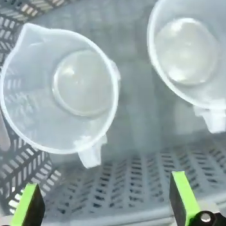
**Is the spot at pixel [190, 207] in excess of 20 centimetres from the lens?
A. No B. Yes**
A

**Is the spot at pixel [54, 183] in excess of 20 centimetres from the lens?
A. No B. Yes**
B

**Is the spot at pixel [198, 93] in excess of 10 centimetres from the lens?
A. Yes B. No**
A

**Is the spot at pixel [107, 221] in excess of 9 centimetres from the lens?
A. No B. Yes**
B

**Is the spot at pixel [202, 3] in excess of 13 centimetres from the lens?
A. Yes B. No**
A

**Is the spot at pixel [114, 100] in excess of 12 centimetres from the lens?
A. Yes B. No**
A

